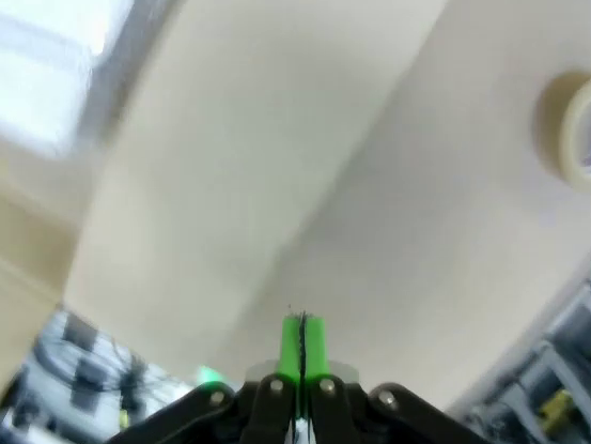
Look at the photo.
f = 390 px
(1) The spot at (x=418, y=246) closer than 50 cm to the lens?
Solution: yes
(2) Depth order question: does the spot at (x=102, y=414) come after the spot at (x=503, y=32) going away from the camera?
Solution: yes
(3) the depth at the spot at (x=525, y=224) in centimetres?
Solution: ~35.1 cm
(4) Can you tell how far the spot at (x=70, y=209) is from the camera in centimetres?
Solution: ~33.3 cm
(5) Tell me how far into the scene the spot at (x=544, y=438) sits, measured from the camera. (Unit: centimetres)
Solution: ~144.5 cm
(6) dist the spot at (x=544, y=438) to the spot at (x=102, y=414) in centimetres?
Solution: ~197.0 cm
